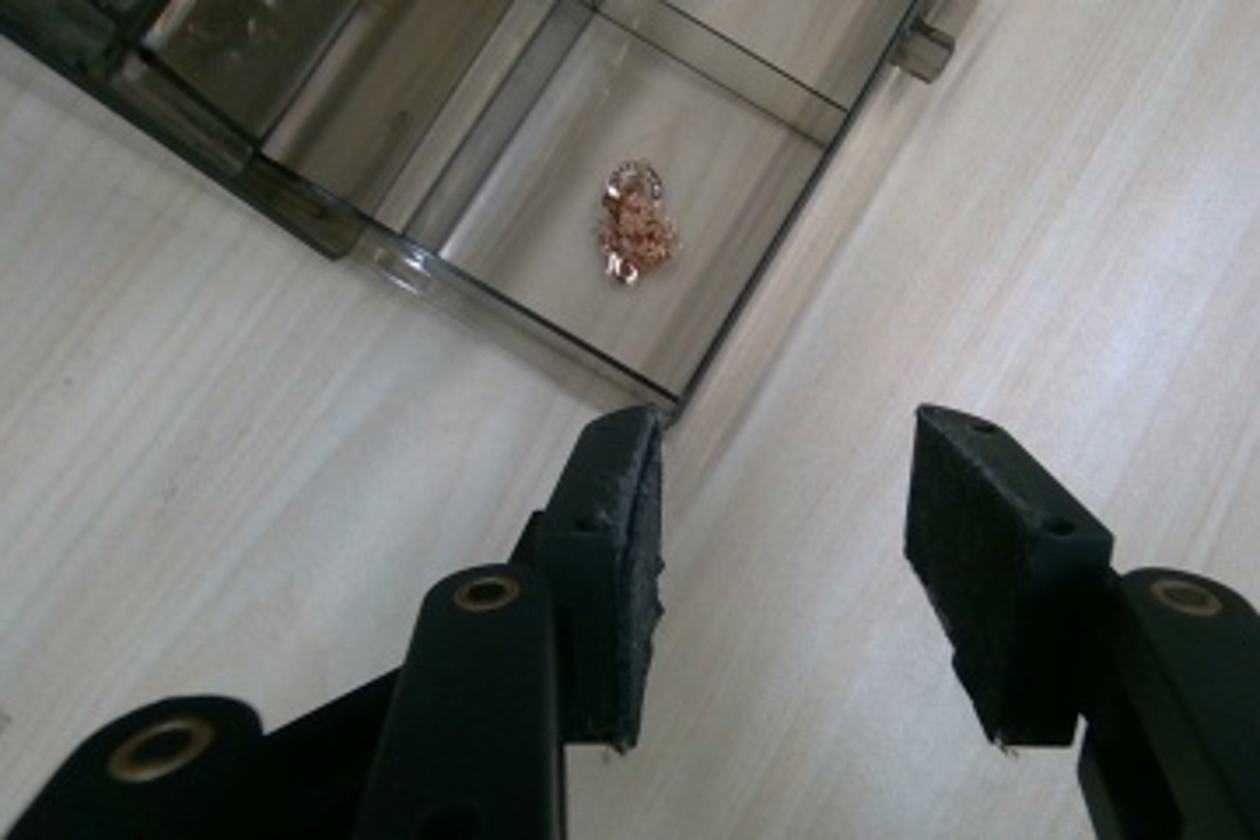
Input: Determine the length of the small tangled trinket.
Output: 25 millimeters
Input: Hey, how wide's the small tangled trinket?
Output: 14 millimeters
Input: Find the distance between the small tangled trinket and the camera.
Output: 169 millimeters
